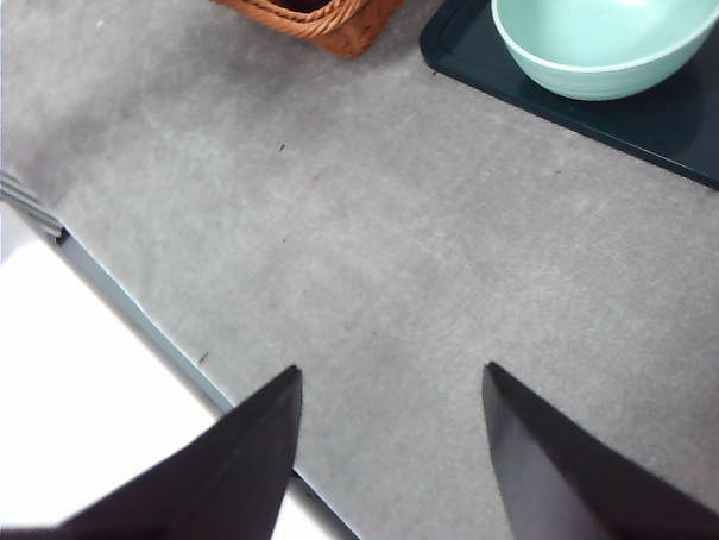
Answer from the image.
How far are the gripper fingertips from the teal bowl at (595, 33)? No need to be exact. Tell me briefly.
30 centimetres away.
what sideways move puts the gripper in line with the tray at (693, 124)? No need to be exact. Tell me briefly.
Something like 17 centimetres to the right.
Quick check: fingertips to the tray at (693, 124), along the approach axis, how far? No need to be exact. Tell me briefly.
Estimated 20 centimetres.
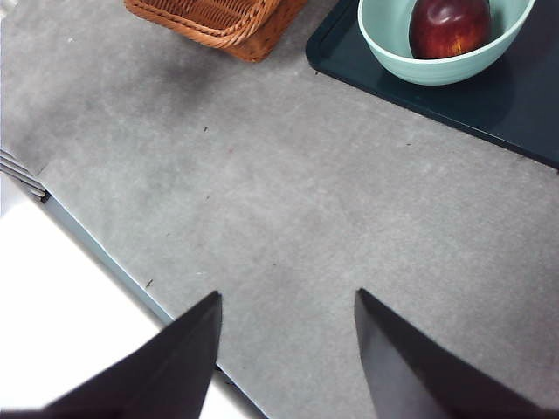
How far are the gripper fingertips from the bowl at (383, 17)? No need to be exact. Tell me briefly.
28 centimetres away.
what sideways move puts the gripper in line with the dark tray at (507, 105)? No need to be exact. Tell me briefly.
Something like 17 centimetres to the right.
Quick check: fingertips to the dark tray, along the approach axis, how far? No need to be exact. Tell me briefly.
Estimated 20 centimetres.
